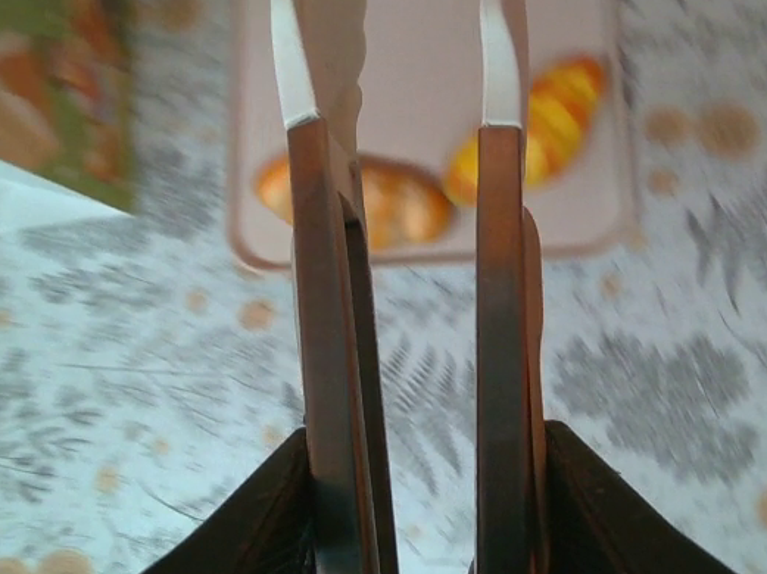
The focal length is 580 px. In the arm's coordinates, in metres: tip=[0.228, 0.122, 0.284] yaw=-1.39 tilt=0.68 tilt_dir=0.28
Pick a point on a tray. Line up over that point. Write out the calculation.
Tray: at (407, 77)
Where the gripper would land: (462, 398)
Gap right in the picture ≈ -0.033 m
Gap up in the picture ≈ 0.221 m
Picture right, in the arm's axes = (cos(yaw), sin(yaw)) = (cos(-1.39), sin(-1.39)) = (0.180, -0.984)
Picture up, in the arm's axes = (-sin(yaw), cos(yaw)) = (0.984, 0.180)
Move = gap right × picture right + gap up × picture up = -0.033 × (0.180, -0.984) + 0.221 × (0.984, 0.180) = (0.212, 0.072) m
New position = tip + move = (0.228, 0.122) + (0.212, 0.072) = (0.440, 0.194) m
Length of the move = √(0.212² + 0.072²) = 0.224 m
Already lined up (within 0.02 m)? 0.224 ≥ 0.02, so no
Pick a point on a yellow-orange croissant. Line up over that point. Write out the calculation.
Yellow-orange croissant: at (567, 93)
Where the gripper would land: (462, 398)
Gap right in the picture ≈ 0.070 m
Gap up in the picture ≈ 0.183 m
Picture right, in the arm's axes = (cos(yaw), sin(yaw)) = (cos(-1.39), sin(-1.39)) = (0.180, -0.984)
Picture up, in the arm's axes = (-sin(yaw), cos(yaw)) = (0.984, 0.180)
Move = gap right × picture right + gap up × picture up = 0.070 × (0.180, -0.984) + 0.183 × (0.984, 0.180) = (0.193, -0.036) m
New position = tip + move = (0.228, 0.122) + (0.193, -0.036) = (0.421, 0.086) m
Length of the move = √(0.193² + (-0.036)²) = 0.196 m
Already lined up (within 0.02 m)? 0.196 ≥ 0.02, so no
